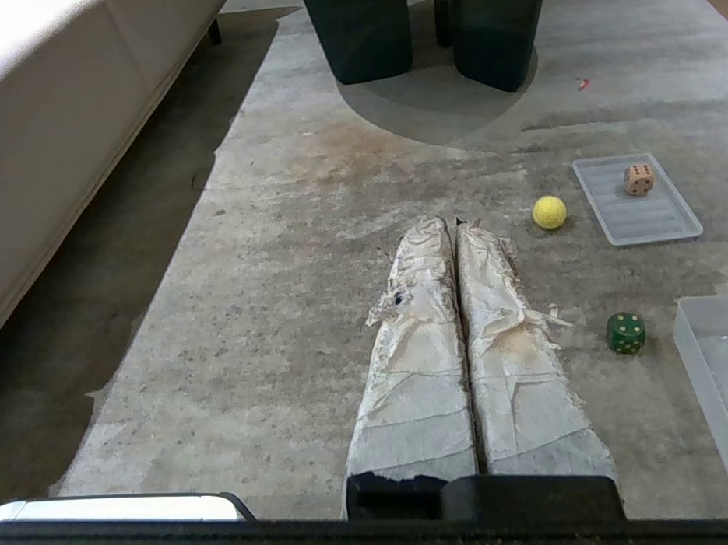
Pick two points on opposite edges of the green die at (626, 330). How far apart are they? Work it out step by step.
Actual size ≈ 6.5 cm
Endpoints: (626, 312), (626, 354)
Size in pixels = 354 − 312 = 42 px
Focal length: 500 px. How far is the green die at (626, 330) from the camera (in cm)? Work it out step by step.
Distance from the camera = focal length × actual size / size in pixels = 500 × 6.5 / 42 = 77.4 cm
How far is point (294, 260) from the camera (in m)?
1.047
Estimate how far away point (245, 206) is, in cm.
118.5
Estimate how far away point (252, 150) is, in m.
1.346
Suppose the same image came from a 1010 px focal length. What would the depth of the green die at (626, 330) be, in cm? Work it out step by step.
Distance from the camera = focal length × actual size / size in pixels = 1010 × 6.5 / 42 = 156.3 cm
